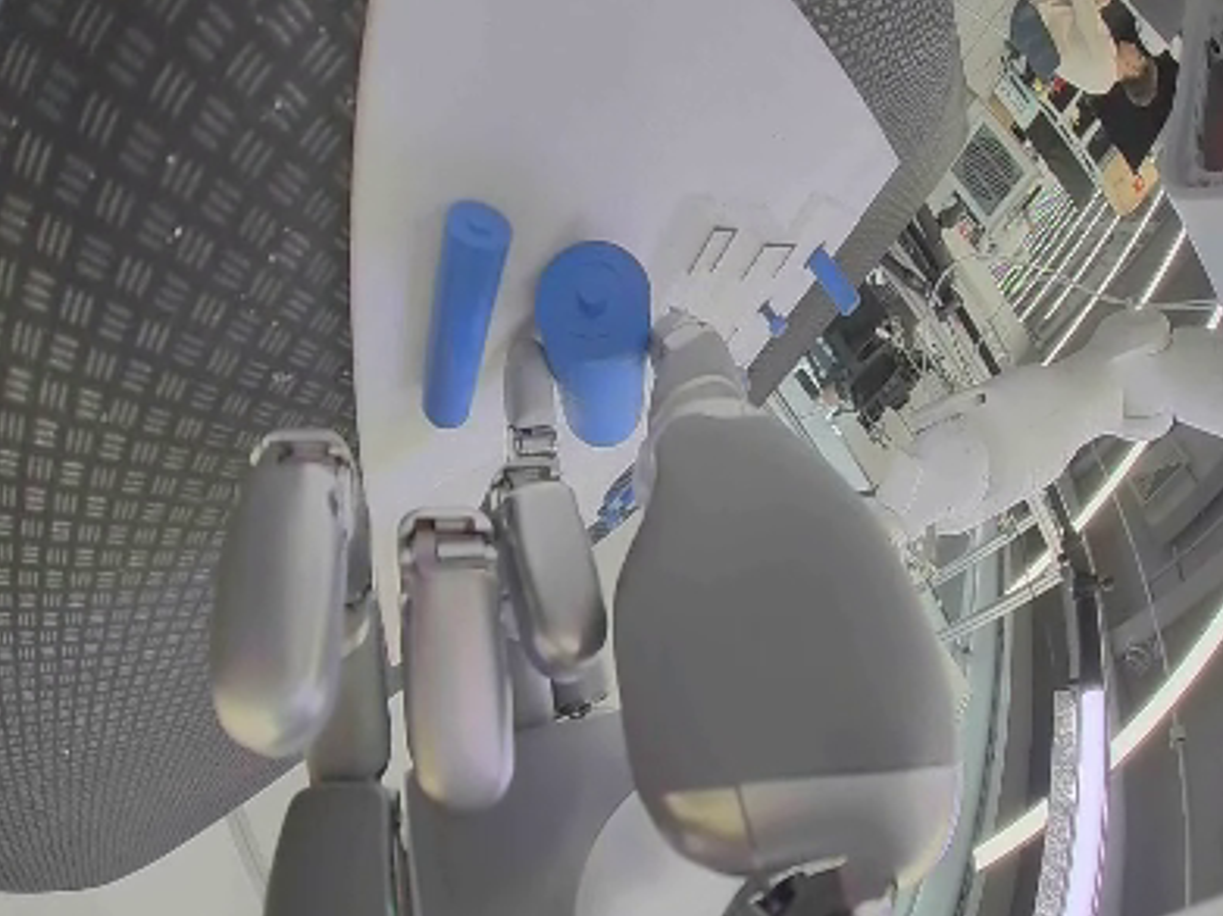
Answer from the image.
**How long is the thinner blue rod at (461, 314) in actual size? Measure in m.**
0.049 metres

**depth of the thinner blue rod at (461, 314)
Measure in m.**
0.087 metres

